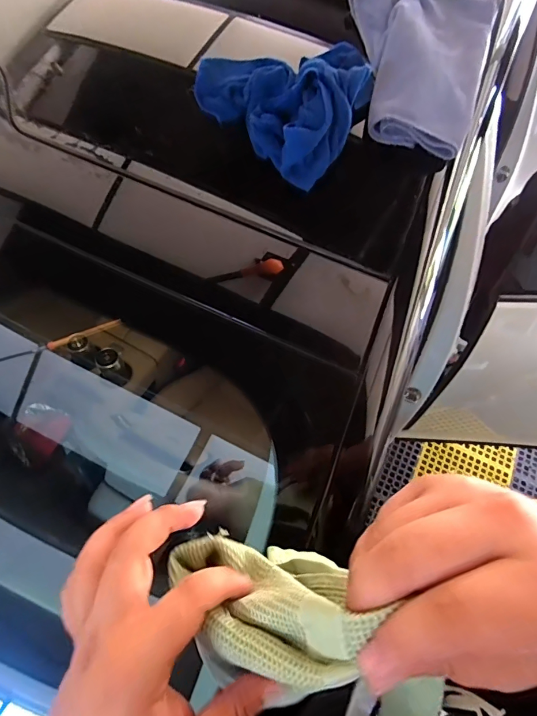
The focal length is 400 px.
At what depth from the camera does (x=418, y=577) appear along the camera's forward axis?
15.5 cm

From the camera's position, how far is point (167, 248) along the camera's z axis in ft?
3.461

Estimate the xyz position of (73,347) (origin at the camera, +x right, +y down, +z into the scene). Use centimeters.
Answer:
(-54.8, -3.0, 113.2)

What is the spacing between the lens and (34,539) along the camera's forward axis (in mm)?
1528

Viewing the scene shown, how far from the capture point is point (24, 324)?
1.474 m

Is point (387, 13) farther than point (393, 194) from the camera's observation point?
No

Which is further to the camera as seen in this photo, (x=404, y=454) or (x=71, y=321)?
(x=404, y=454)

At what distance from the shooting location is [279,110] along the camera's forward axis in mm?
465

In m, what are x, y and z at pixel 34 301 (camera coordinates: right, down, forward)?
(-0.862, -0.211, 1.481)

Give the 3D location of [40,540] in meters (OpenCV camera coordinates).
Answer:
(-0.859, 0.683, 1.530)

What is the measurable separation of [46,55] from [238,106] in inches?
73.87

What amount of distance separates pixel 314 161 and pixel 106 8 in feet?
6.527

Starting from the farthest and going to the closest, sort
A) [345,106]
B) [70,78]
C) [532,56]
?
[70,78], [532,56], [345,106]

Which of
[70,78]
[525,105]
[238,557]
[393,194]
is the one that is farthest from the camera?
[70,78]

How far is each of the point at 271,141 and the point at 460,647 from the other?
482mm

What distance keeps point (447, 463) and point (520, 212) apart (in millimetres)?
1184

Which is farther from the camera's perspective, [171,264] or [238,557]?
[171,264]

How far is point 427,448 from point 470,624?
2.062 m

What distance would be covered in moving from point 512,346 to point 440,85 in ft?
4.475

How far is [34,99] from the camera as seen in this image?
5.726ft

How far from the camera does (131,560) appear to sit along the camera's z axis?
22.0cm

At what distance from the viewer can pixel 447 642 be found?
14.0 cm

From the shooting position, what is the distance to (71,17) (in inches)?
69.88
